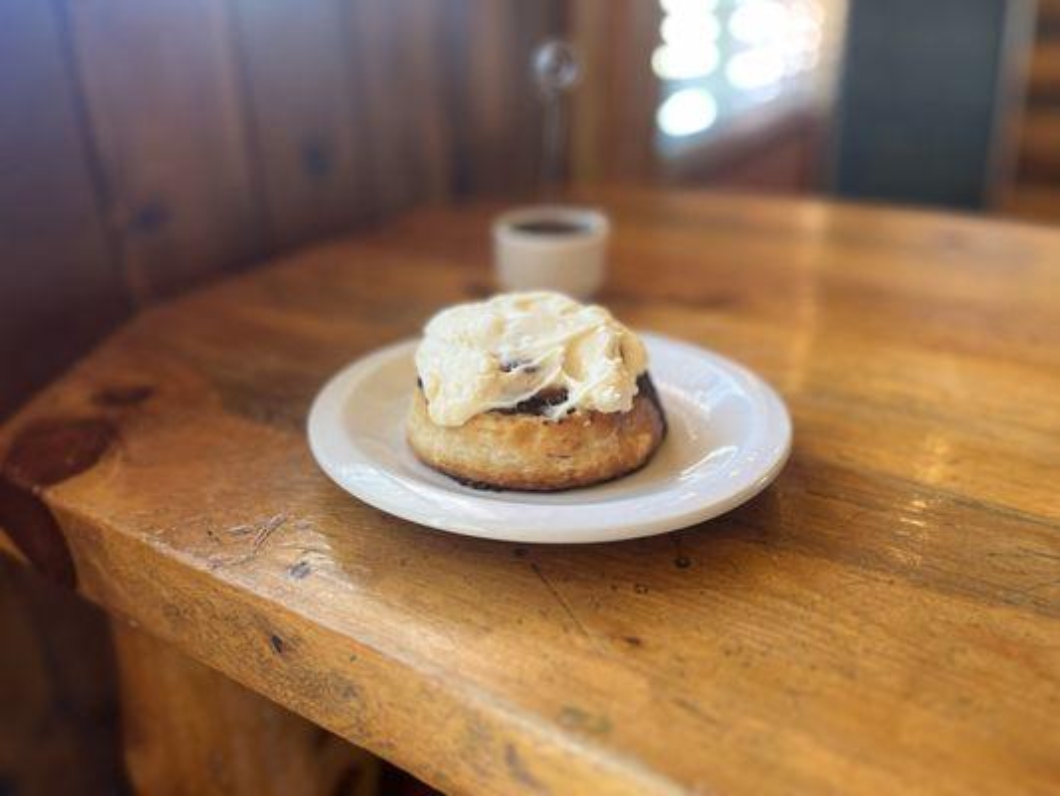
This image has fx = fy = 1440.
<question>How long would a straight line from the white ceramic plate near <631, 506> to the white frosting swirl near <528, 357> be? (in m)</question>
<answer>roughly 0.075 m</answer>
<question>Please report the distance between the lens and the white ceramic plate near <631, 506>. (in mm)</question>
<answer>roughly 509 mm</answer>
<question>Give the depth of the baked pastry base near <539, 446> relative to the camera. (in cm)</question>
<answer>roughly 53.3 cm</answer>
